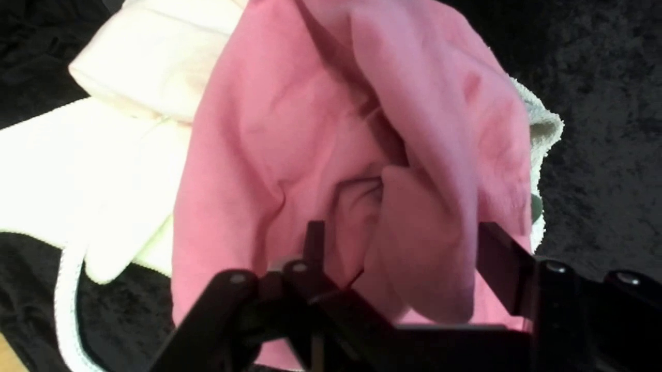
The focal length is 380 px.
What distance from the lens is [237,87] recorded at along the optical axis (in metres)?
0.187

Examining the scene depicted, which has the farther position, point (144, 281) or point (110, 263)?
point (144, 281)

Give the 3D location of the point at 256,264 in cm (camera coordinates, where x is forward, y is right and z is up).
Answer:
(18.8, -3.8, -3.8)

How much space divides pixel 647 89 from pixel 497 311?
247 millimetres

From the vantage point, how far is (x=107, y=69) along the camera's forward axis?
9.16 inches

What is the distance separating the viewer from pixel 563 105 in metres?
0.293

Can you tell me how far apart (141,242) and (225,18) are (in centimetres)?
16.3

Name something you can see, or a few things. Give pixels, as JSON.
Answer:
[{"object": "white band", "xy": [68, 305]}]

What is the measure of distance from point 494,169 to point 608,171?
19.4cm

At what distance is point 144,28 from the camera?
0.788ft

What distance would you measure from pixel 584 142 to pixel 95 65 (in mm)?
351

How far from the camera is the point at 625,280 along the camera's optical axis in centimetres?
11.3

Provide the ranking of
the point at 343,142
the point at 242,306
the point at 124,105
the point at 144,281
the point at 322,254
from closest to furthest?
the point at 242,306 < the point at 322,254 < the point at 343,142 < the point at 124,105 < the point at 144,281

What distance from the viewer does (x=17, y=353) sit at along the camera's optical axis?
0.978 feet

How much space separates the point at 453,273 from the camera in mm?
146

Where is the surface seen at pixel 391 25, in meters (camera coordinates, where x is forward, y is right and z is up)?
(0.151, 0.024, 0.065)

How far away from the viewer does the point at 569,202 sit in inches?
11.93

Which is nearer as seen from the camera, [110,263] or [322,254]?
[322,254]
